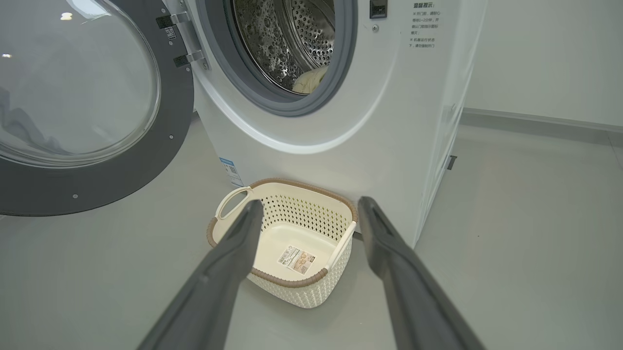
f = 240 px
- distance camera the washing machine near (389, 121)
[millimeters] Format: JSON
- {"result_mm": 350}
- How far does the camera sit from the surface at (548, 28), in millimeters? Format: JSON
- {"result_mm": 629}
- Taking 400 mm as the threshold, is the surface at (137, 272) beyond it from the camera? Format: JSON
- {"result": true}
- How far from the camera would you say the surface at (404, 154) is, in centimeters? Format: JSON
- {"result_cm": 36.8}
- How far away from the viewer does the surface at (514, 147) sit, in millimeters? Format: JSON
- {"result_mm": 777}
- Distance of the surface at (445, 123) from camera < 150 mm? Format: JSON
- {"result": false}
